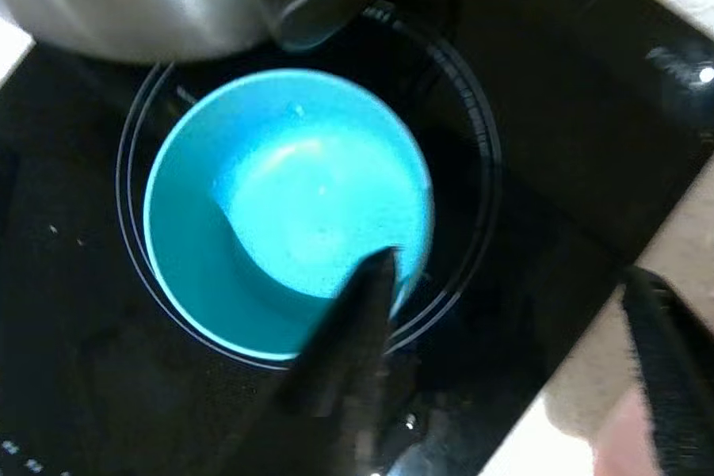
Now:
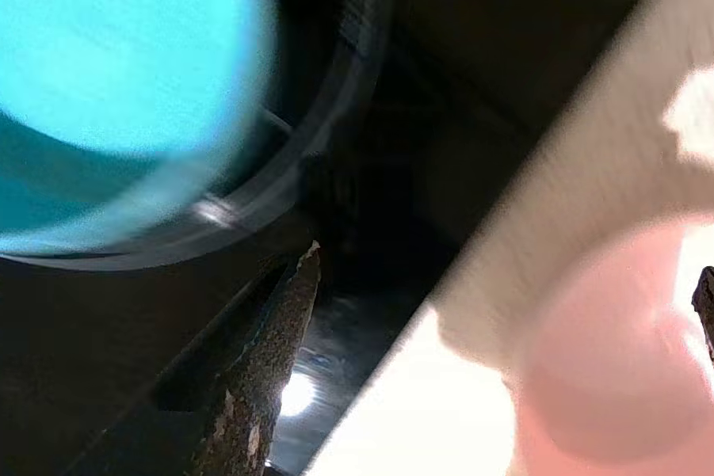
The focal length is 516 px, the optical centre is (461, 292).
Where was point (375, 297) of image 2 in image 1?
[490, 399]
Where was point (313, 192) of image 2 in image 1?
[450, 321]
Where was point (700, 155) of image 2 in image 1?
out of view
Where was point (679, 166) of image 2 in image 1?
out of view
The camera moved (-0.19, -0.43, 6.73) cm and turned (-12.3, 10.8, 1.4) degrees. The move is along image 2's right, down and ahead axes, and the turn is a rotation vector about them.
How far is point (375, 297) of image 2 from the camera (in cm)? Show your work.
Same point in image 1: (490, 399)
Lens distortion: small
With the camera's turn undone = (490, 399) rotated by (12.3, -10.8, -1.4) degrees = (394, 287)
Shift in x = 394 - 375 = 19 px
Pixels from centre = 394 - 461 = -67 px
Depth = (focal length × move right - pixels from centre × move ahead) / shift = (516 × (-0.19) - (-67) × 6.73) / 19 = (-98.04 - (-450.91)) / 19 = 352.87 / 19 = 18.6 cm
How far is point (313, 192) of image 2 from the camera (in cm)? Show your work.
Same point in image 1: (450, 321)
Lens distortion: small
With the camera's turn undone = (450, 321) rotated by (12.3, -10.8, -1.4) degrees = (349, 210)
Shift in x = 349 - 313 = 36 px
Pixels from centre = 349 - 461 = -112 px
Depth = (focal length × move right - pixels from centre × move ahead) / shift = (516 × (-0.19) - (-112) × 6.73) / 36 = (-98.04 - (-753.76)) / 36 = 655.72 / 36 = 18.2 cm
